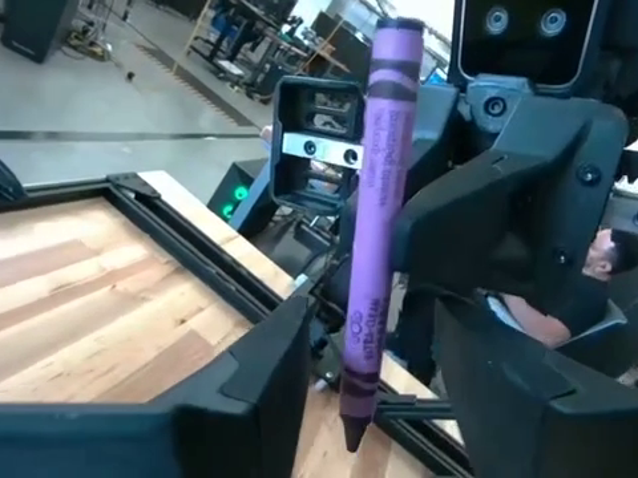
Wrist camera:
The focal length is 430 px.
To face the purple crayon at (374, 199) head-on, the hand should translate 0.3 cm left and 3.5 cm up.
